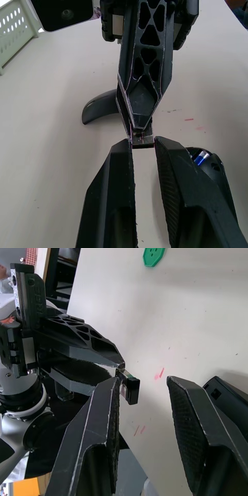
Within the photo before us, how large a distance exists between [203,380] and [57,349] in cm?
14.4

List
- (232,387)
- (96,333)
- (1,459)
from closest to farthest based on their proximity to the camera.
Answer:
1. (96,333)
2. (232,387)
3. (1,459)

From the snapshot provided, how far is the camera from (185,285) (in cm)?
22.8

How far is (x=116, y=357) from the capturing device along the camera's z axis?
0.113 m

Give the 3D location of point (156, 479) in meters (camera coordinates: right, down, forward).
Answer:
(0.040, 0.135, 0.249)

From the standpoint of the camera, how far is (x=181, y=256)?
0.236 m

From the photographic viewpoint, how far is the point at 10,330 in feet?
0.426

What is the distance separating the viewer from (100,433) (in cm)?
6.0

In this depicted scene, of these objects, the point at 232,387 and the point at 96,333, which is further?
the point at 232,387

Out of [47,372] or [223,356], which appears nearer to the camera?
[47,372]

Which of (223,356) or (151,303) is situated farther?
(151,303)

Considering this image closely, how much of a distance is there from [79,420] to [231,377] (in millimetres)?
157

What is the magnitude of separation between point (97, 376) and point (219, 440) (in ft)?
0.286

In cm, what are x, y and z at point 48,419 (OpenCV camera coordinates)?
(-12.8, 8.0, 33.4)

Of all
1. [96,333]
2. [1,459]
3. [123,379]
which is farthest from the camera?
[1,459]

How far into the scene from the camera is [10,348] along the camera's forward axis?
13.6 centimetres

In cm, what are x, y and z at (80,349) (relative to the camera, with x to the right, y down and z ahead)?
(-2.5, -1.3, 11.5)

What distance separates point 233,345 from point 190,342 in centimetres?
4.8

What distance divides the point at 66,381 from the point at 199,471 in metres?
0.098

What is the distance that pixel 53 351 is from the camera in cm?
14.3

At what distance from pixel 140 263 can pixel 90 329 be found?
222 mm

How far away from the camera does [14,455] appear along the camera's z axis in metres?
0.308

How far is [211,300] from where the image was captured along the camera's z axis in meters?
0.199
